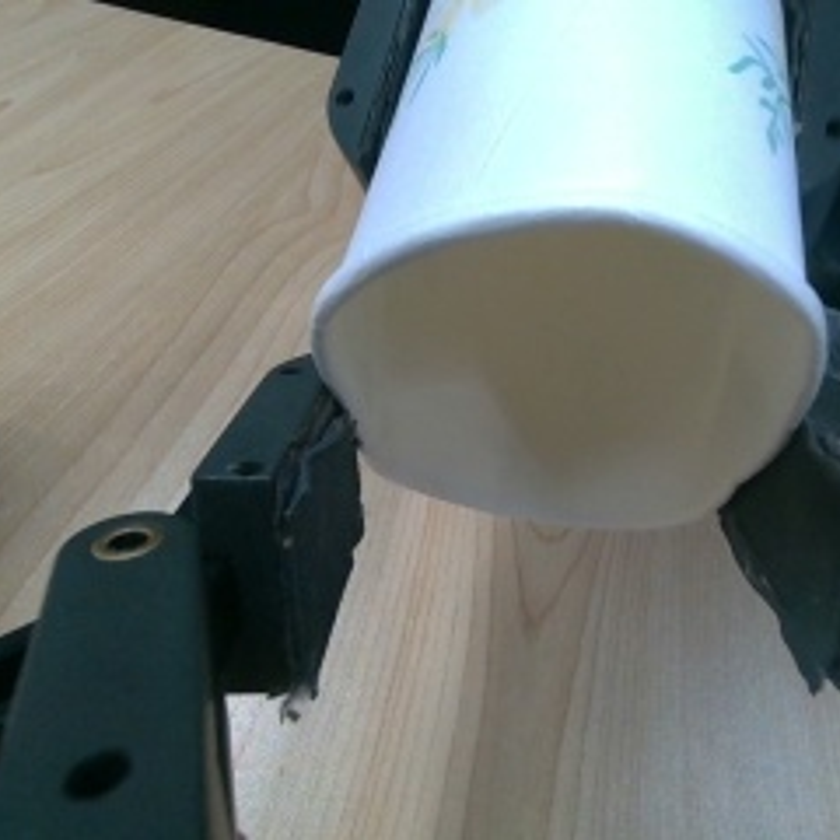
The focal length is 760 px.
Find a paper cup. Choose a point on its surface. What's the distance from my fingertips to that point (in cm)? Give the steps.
Where the fingertips would meet: at (561, 433), depth ≈ 11.2 cm
Paper cup: at (568, 313), depth ≈ 7.8 cm
Forward = object depth - fingertip depth = 7.8 - 11.2 = -3.4 cm
Right of the fingertips ≈ -0.2 cm
Down from the fingertips ≈ -1.3 cm
Distance = sqrt(forward^2 + right^2 + down^2) = sqrt((-3.4)^2 + (-0.2)^2 + (-1.3)^2) = 3.6 cm
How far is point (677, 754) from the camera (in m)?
0.176
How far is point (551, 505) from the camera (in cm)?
10.1
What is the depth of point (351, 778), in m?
0.160
